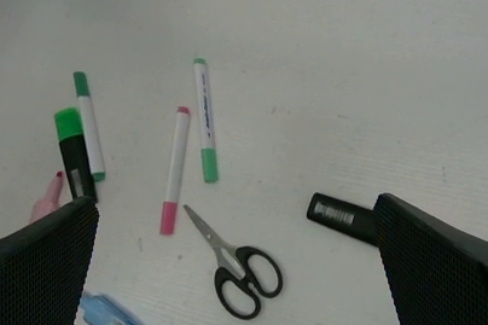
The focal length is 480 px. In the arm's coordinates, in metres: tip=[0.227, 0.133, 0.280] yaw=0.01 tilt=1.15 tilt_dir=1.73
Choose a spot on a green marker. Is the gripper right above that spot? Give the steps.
Green marker: at (201, 69)
Going straight down, the gripper lands at: (338, 233)
Offset right in the image ≈ -0.124 m
Offset up in the image ≈ 0.158 m
Image right, in the arm's axes = (cos(yaw), sin(yaw)) = (cos(0.01), sin(0.01)) = (1.000, 0.010)
Image up, in the arm's axes = (-sin(yaw), cos(yaw)) = (-0.010, 1.000)
Move = offset right × image right + offset up × image up = -0.124 × (1.000, 0.010) + 0.158 × (-0.010, 1.000) = (-0.126, 0.157) m
Goal = tip + move = (0.227, 0.133) + (-0.126, 0.157) = (0.101, 0.290) m
Distance to move = √((-0.126)² + 0.157²) = 0.201 m
Lined up (within 0.02 m)? 0.201 ≥ 0.02, so no
